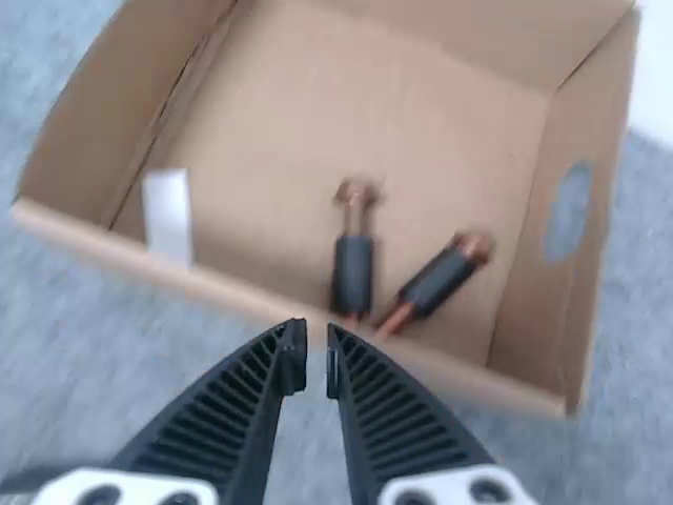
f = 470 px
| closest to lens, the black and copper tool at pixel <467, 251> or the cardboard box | black and copper tool |
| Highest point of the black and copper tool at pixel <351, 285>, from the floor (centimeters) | 1.7 |
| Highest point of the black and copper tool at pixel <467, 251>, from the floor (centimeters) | 1.9 |
